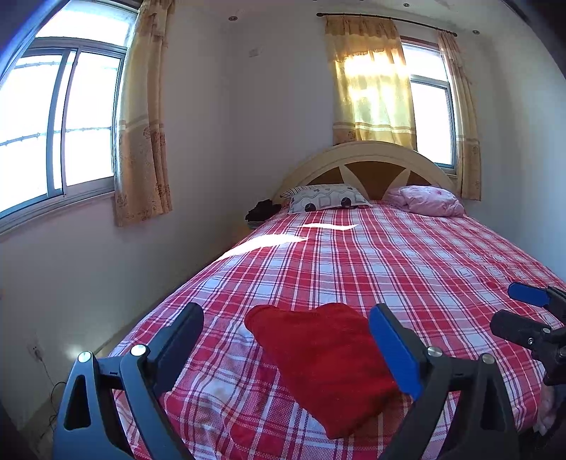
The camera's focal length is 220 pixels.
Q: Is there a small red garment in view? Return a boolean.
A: True
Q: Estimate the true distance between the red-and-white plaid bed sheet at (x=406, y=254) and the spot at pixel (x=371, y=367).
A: 0.59 m.
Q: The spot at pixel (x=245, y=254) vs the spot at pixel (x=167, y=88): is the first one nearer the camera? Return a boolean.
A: True
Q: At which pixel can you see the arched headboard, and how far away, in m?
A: (x=368, y=160), 1.74 m
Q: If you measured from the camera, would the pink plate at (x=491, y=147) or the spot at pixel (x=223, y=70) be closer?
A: No pink plate visible.
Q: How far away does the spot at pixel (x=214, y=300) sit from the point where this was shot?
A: 0.53 m.
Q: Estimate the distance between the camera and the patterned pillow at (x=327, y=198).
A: 1.50 m.
